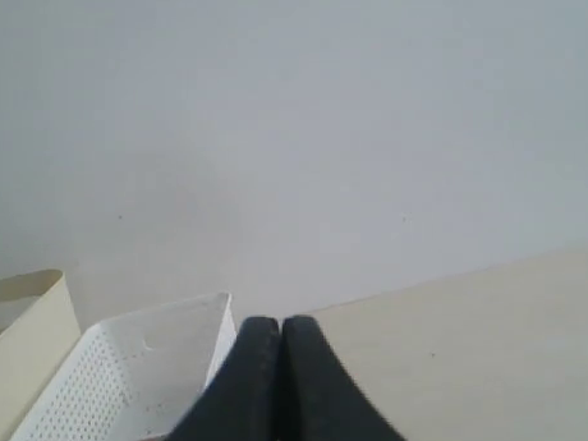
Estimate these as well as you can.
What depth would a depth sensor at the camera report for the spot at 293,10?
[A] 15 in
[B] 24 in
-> [B] 24 in
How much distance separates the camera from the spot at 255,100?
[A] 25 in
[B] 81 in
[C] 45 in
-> [A] 25 in
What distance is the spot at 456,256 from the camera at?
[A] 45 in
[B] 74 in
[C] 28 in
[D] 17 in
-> [C] 28 in
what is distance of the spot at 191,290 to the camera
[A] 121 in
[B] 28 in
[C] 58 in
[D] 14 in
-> [B] 28 in
